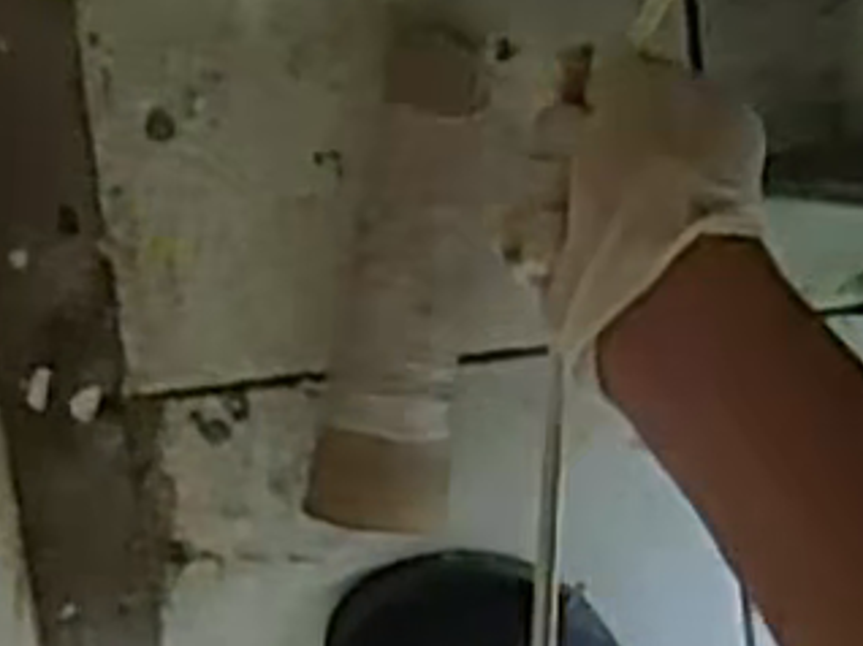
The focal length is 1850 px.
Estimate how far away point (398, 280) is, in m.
0.86
